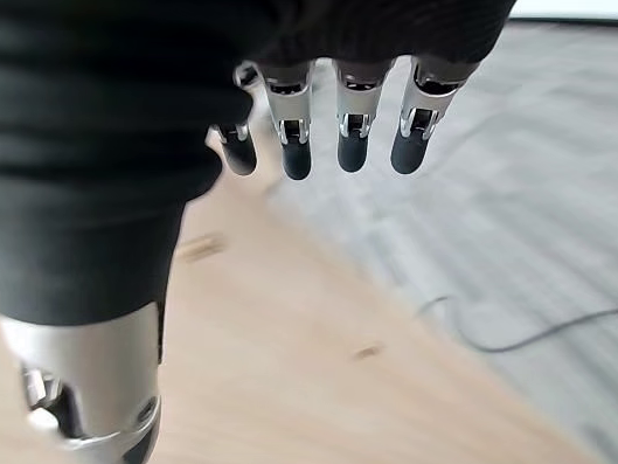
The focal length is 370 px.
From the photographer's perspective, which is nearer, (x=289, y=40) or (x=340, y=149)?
(x=289, y=40)

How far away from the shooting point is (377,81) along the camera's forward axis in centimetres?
14.3

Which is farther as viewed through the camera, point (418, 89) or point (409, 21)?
point (418, 89)

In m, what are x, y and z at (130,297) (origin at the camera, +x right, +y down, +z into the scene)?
(-0.030, 0.011, 0.059)

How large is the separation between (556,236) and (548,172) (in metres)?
0.21

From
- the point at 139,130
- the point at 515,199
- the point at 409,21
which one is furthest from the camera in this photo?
the point at 515,199

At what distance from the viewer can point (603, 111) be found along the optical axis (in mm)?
1011

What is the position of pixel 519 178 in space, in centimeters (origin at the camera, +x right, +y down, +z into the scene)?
(56.1, -14.2, 105.2)

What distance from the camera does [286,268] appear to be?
197 mm

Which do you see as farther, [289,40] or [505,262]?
[505,262]

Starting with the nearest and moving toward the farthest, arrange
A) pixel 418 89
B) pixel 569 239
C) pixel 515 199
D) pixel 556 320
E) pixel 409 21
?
pixel 409 21, pixel 418 89, pixel 556 320, pixel 569 239, pixel 515 199

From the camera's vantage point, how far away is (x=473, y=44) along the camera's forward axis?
0.09 m

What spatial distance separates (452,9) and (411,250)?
3.660ft

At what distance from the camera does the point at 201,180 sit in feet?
0.20

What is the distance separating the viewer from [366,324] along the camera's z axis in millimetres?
220

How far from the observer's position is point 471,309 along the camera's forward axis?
0.90 m

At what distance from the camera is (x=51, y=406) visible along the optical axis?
6.3cm

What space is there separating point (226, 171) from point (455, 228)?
0.97 metres

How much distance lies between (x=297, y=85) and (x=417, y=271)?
3.313 ft

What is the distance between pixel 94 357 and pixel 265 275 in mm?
134

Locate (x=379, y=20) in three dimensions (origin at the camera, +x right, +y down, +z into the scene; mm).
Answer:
(14, -41, 77)

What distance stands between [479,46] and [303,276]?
0.14 m

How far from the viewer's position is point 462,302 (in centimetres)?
92.8
